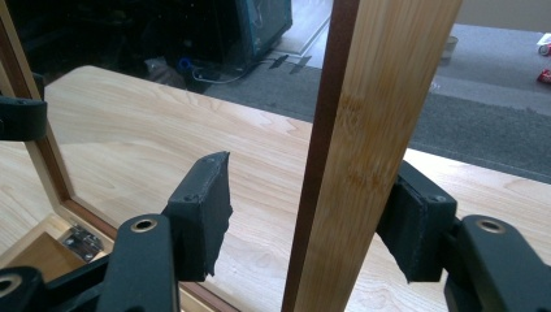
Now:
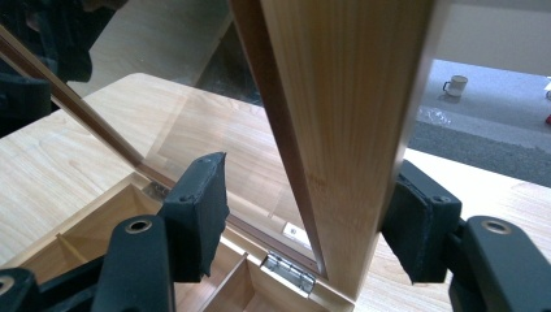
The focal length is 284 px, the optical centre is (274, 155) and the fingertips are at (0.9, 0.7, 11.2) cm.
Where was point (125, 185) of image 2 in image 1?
[38, 234]
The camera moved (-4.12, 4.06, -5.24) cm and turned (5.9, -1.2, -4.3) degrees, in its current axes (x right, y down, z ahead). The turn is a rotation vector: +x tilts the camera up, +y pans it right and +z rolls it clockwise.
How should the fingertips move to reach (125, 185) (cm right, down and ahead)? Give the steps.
Match in image 1: (38, 234)
Lens distortion: small
With the camera's turn undone = (38, 234) rotated by (-5.9, 1.2, 4.3) degrees = (34, 247)
Shift in x = 34 - 125 = -91 px
Pixels from centre = 34 - 274 = -240 px
Depth = (focal length · move right - pixels from centre · move ahead) / shift = (284 · (-4.12) - (-240) · (-5.24)) / (-91) = (-1170.08 - 1257.6) / (-91) = -2427.68 / (-91) = 26.7 cm
Right of the camera ≈ -14.2 cm
Down from the camera ≈ 2.8 cm
From the fingertips = (right, down, depth) - fingertips = (-14.2, 2.8, 26.7) - (0.9, 0.7, 11.2) = (-15.1, 2.1, 15.5) cm
If I closed now, would that point be between the fingertips? no
